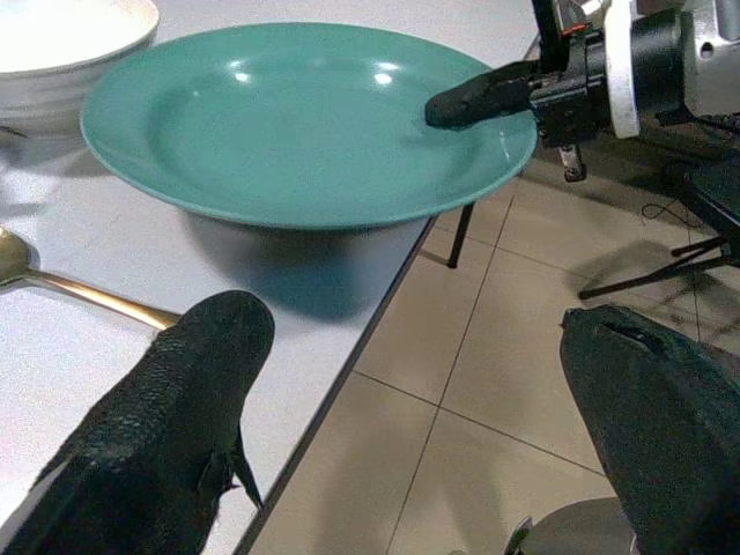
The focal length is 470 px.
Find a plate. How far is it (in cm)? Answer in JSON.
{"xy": [273, 124], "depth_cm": 28.2}
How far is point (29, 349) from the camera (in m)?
0.194
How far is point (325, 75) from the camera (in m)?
0.316
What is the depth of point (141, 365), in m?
0.067
